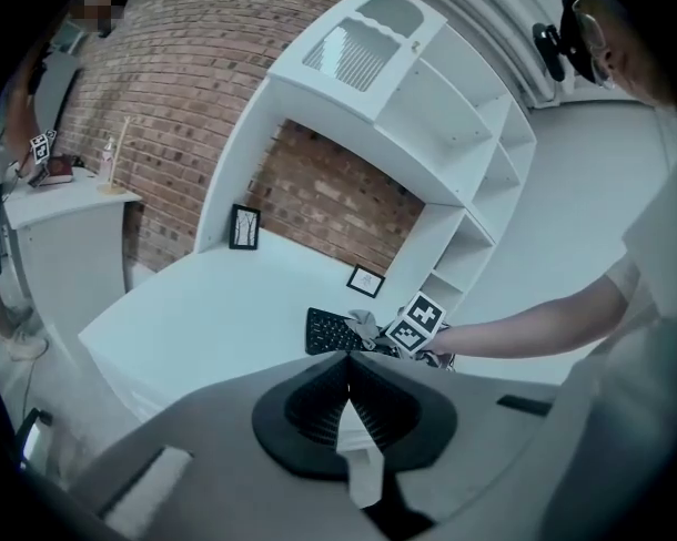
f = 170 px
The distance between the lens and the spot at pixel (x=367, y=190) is 702mm.
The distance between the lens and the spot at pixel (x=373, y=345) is 384mm.
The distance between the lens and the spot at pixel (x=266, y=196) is 648mm.
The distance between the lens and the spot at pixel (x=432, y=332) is 247mm.
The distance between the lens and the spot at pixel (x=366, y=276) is 758mm.
